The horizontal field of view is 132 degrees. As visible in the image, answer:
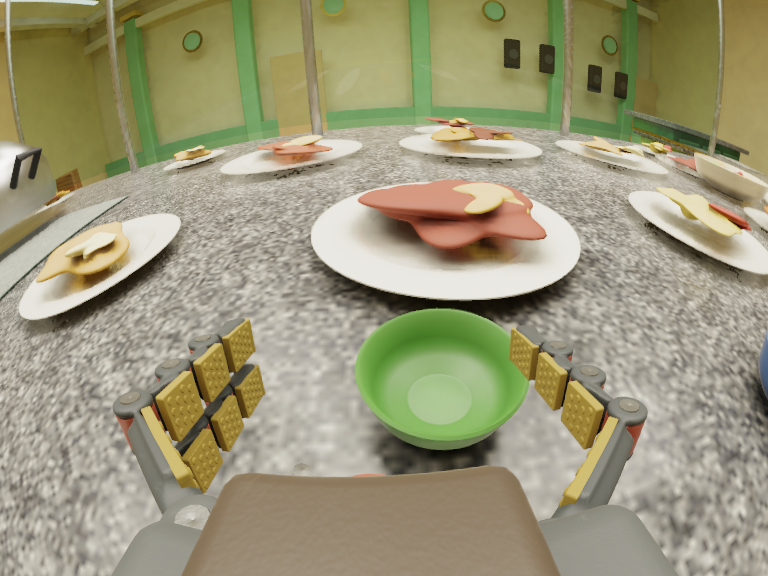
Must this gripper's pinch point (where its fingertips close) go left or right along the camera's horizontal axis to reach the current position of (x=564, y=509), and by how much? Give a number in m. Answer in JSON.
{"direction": "right", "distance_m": 0.043}

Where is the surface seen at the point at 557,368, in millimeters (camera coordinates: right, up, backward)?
(68, -32, -116)

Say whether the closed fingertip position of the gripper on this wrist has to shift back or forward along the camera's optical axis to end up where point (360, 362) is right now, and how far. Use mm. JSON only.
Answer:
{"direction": "forward", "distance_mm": 39}

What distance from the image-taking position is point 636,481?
0.15 metres

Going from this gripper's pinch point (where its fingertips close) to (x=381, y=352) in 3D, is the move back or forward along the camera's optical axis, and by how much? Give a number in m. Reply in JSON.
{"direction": "forward", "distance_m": 0.065}

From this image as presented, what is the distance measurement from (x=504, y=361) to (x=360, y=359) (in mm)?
99

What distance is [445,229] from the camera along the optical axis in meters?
0.36

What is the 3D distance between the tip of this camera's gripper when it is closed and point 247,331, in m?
0.07

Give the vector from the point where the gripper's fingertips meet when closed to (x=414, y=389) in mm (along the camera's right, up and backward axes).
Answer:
(22, -40, -64)

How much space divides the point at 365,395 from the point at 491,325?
10.3 cm

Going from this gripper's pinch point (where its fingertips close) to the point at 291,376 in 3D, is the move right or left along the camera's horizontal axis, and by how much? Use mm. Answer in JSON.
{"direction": "left", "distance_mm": 74}

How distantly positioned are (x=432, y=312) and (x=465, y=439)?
10.5 centimetres

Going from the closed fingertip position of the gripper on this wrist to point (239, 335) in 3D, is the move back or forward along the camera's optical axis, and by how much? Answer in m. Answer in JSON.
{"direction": "back", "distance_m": 0.020}

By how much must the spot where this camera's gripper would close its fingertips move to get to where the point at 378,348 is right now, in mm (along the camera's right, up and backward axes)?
(-3, -9, -63)

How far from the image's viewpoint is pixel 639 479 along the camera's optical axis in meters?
0.15

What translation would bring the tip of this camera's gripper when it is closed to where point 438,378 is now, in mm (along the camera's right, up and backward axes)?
(41, -34, -71)

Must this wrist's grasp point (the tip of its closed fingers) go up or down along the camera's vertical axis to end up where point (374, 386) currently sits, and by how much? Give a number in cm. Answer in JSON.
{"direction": "down", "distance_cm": 3.3}

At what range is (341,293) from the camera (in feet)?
1.14

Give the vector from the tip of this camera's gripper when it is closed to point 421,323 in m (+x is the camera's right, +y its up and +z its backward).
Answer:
(0.028, 0.006, -0.079)

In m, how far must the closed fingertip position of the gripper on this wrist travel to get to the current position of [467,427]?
0.08
